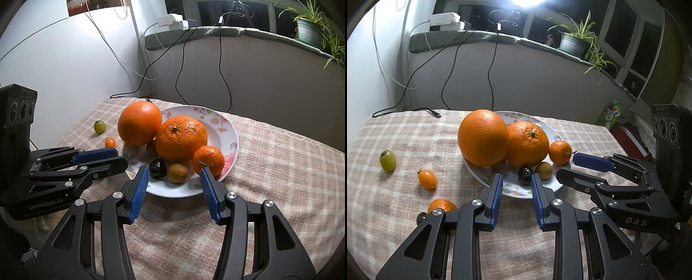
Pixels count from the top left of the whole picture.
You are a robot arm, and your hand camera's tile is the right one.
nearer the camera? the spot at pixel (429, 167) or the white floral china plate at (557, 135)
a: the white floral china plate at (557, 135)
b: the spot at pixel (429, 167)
b
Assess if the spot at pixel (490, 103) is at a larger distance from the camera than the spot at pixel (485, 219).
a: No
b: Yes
b
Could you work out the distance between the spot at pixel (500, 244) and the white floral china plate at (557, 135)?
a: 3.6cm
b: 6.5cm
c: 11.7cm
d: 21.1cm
d
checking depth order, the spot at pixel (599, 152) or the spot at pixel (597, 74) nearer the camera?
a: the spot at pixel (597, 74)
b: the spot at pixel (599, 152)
b
